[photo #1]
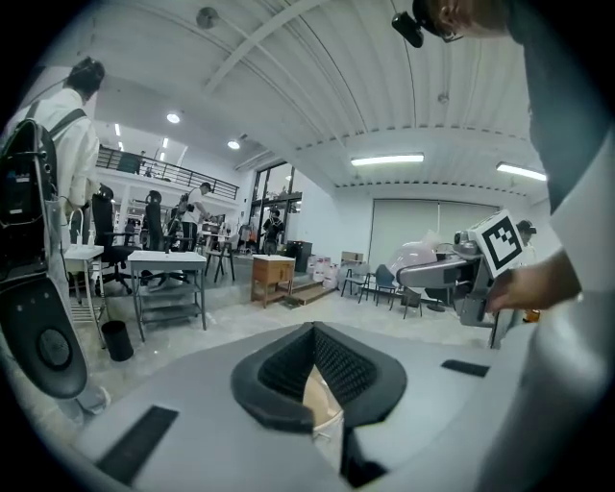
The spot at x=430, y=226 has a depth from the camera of 2.99 m.
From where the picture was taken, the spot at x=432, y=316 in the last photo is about 2.13 m away.
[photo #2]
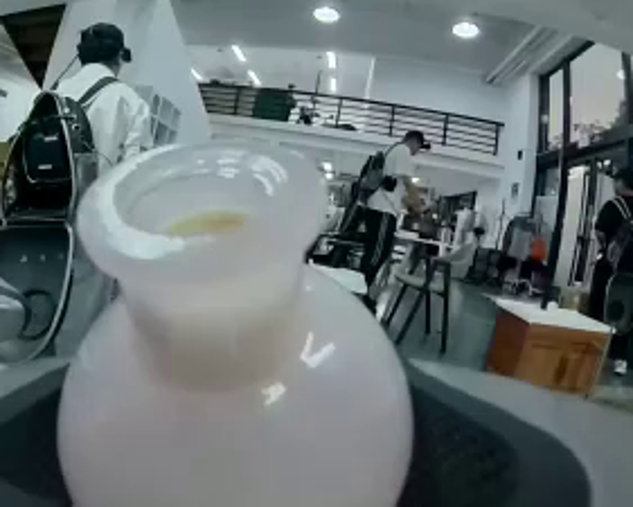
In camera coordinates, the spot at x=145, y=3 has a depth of 1.95 m.
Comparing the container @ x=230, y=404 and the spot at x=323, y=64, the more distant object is the spot at x=323, y=64.
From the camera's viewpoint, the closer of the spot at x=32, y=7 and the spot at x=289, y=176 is the spot at x=289, y=176.
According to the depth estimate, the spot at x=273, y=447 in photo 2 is 0.06 m from the camera.
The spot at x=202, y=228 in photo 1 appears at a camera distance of 2.57 m.
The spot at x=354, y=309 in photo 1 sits 2.44 m from the camera.
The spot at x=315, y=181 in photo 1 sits 3.38 m from the camera.
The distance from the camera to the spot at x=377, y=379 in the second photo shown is 0.07 m.
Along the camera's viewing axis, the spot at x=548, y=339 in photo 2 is 1.75 m out.
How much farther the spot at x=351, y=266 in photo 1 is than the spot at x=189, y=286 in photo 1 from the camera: 2.10 m.
